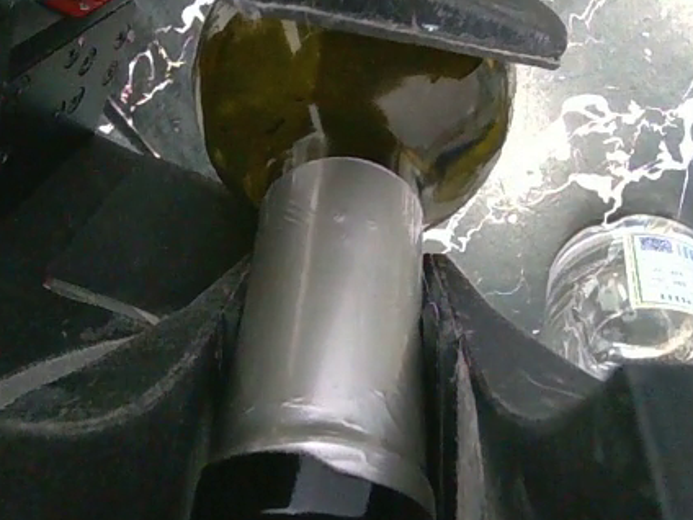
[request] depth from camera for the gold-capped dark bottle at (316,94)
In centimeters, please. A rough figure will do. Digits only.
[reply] 13
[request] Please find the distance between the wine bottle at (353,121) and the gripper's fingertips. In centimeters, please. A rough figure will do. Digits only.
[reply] 3
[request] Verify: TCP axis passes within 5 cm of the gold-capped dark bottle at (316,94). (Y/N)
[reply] Y
